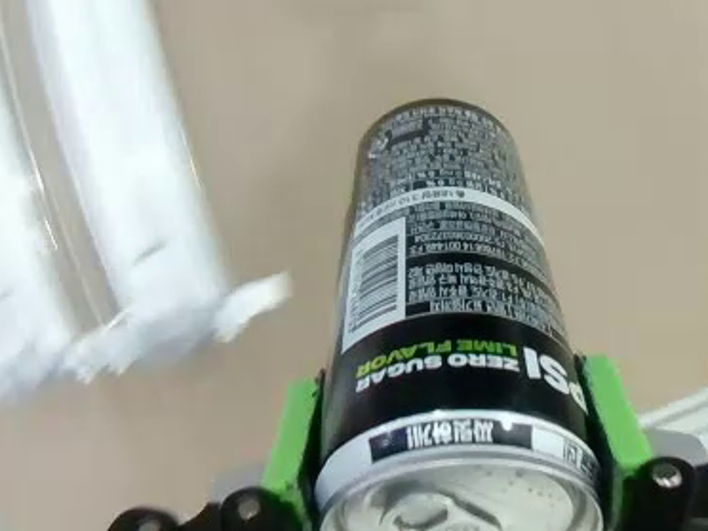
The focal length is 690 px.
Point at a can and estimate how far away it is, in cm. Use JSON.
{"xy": [455, 480], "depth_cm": 10.5}
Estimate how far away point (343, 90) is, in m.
0.417
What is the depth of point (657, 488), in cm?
9.4
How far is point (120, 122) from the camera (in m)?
0.399
